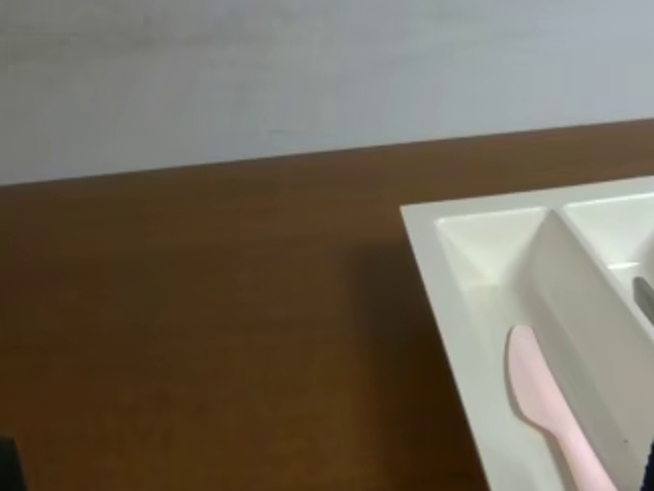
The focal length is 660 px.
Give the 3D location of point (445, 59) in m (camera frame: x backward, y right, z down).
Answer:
(-0.579, 0.105, -0.165)

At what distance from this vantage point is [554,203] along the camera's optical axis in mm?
400

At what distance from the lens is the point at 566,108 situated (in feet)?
1.983

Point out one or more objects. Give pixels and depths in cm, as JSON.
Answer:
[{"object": "pale wall", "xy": [299, 11], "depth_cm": 55.5}]

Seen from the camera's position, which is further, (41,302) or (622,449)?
(41,302)

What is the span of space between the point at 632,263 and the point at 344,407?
8.31 inches

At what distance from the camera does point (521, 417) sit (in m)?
0.319

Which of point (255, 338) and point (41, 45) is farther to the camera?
point (41, 45)

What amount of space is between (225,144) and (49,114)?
0.159m

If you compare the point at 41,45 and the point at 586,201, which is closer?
the point at 586,201

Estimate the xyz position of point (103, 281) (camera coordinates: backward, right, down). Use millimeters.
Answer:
(-467, -158, 26)

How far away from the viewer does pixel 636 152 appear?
1.812ft

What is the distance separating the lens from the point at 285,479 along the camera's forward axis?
11.99 inches

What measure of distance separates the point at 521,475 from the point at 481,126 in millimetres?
430

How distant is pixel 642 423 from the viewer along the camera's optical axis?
0.954ft

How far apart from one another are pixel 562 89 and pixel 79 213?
444 mm

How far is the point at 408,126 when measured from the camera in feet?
2.002

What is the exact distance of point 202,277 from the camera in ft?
1.508
